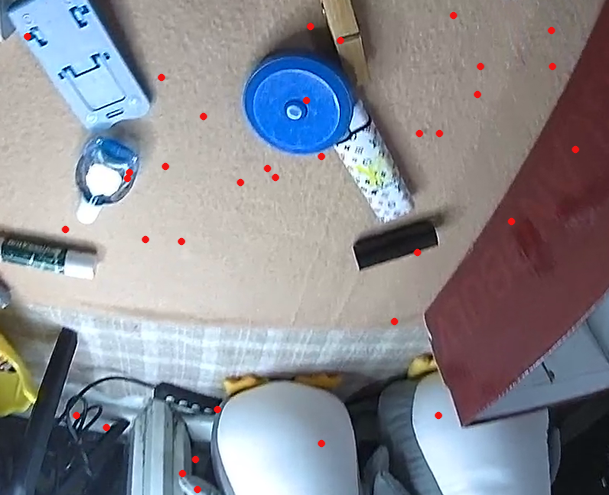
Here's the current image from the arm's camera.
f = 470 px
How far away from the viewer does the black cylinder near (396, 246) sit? Roughly 11.4 inches
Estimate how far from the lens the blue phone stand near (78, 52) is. Roughly 6.9 inches
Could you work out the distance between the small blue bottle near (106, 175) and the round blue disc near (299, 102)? Roughly 4.0 inches
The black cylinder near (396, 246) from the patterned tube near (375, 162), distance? Roughly 2.7 inches
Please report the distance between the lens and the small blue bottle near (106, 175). Roughly 8.6 inches
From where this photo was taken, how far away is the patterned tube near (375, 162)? Roughly 9.5 inches
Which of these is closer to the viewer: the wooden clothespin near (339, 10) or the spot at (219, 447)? The wooden clothespin near (339, 10)
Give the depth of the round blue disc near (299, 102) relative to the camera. Roughly 7.9 inches
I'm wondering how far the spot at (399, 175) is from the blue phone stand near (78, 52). Roughly 6.9 inches
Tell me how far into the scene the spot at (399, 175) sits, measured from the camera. Roughly 10.0 inches
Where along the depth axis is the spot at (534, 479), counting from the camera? Roughly 14.6 inches
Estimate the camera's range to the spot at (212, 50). Roughly 7.7 inches
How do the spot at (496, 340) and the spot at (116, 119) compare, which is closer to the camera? The spot at (116, 119)
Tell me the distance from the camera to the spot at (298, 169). Roughly 9.9 inches
